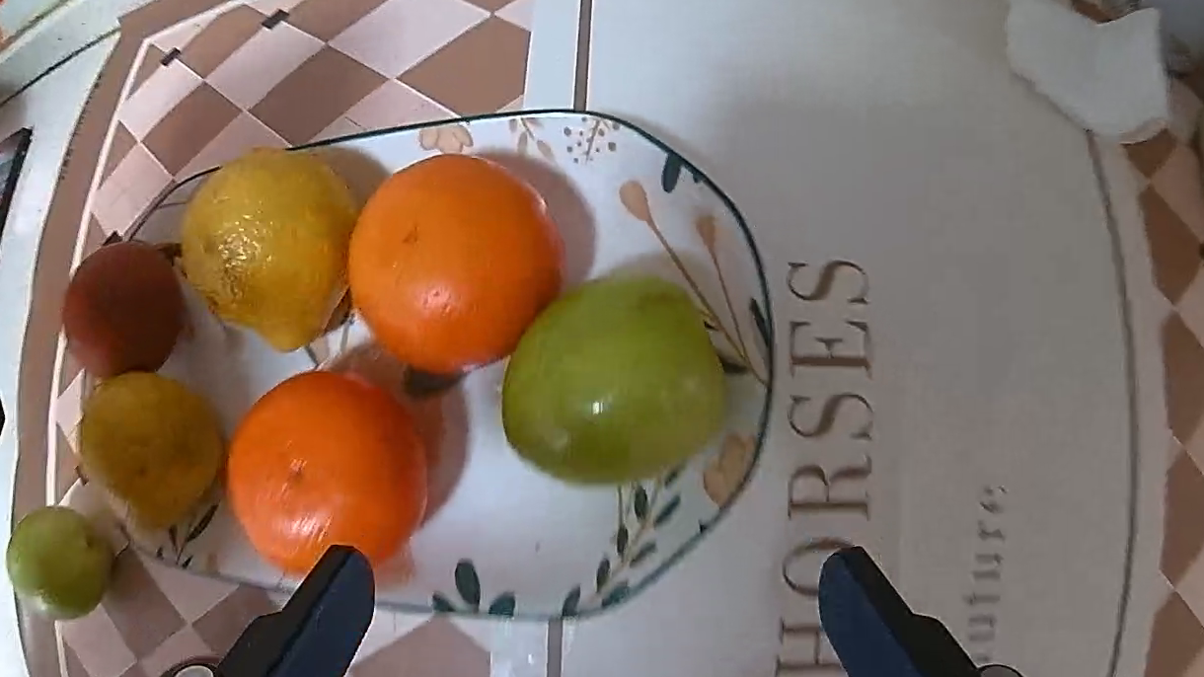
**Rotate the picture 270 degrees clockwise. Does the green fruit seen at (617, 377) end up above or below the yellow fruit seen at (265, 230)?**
above

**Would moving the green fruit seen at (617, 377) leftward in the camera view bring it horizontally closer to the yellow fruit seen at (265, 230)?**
yes

